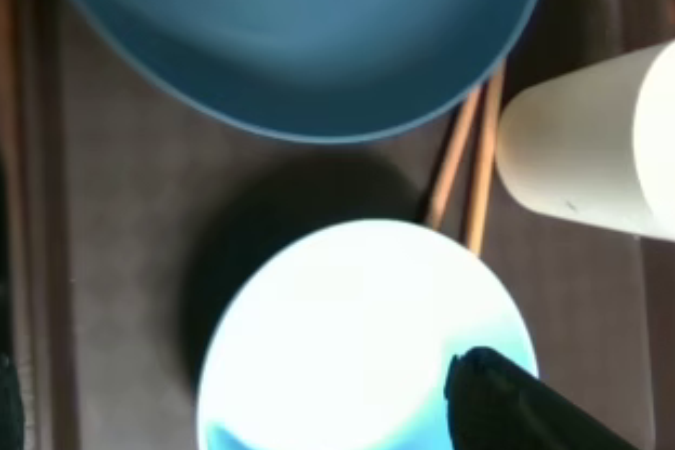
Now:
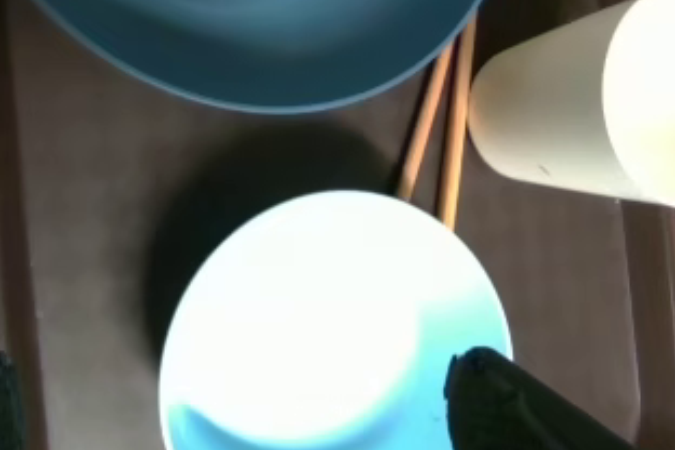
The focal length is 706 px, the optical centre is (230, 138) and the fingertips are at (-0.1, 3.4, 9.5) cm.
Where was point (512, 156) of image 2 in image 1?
[538, 191]
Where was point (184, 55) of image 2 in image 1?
[229, 82]
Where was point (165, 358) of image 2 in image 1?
[207, 378]
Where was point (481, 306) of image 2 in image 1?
[508, 335]
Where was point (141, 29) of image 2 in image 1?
[188, 55]
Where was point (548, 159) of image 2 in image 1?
[575, 195]
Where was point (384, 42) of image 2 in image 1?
[418, 76]
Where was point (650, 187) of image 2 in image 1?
[674, 226]
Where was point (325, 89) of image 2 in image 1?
[361, 120]
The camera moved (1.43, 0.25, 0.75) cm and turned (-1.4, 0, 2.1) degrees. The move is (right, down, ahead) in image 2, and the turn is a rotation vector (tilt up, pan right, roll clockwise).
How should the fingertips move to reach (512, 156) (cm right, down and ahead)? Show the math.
Match in image 1: (538, 191)
Lens distortion: small
Without the rotation = (538, 191) rotated by (1.4, 0, -2.1) degrees = (539, 162)
Disparity in x = 539 - 512 = 27 px
Pixels from centre = 539 - 230 = 309 px
Depth = (focal length × move right - pixels from centre × move ahead) / disparity = (706 × 1.43 - 309 × 0.75) / 27 = (1009.58 - 231.75) / 27 = 777.83 / 27 = 28.8 cm
Right of the camera = (x - centre x) × depth / focal length = (512 - 230) × 28.8 / 706 = 11.5 cm
Down from the camera = (y - centre y) × depth / focal length = (156 - 138) × 28.8 / 706 = 0.7 cm
Offset = (right, down, depth) - fingertips = (11.5, 0.7, 28.8) - (-0.1, 3.4, 9.5) = (11.6, -2.7, 19.3) cm
If I closed now, would that point be between the fingertips? no
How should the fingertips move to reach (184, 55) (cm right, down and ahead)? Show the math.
Match in image 1: (229, 82)
Lens distortion: small
Without the rotation = (229, 82) rotated by (1.4, 0, -2.1) degrees = (227, 65)
Disparity in x = 227 - 184 = 43 px
Pixels from centre = 227 - 230 = -3 px
Depth = (focal length × move right - pixels from centre × move ahead) / disparity = (706 × 1.43 - (-3) × 0.75) / 43 = (1009.58 - (-2.25)) / 43 = 1011.83 / 43 = 23.5 cm
Right of the camera = (x - centre x) × depth / focal length = (184 - 230) × 23.5 / 706 = -1.5 cm
Down from the camera = (y - centre y) × depth / focal length = (55 - 138) × 23.5 / 706 = -2.8 cm
Offset = (right, down, depth) - fingertips = (-1.5, -2.8, 23.5) - (-0.1, 3.4, 9.5) = (-1.4, -6.2, 14.0) cm
If I closed now, would that point be between the fingertips? no
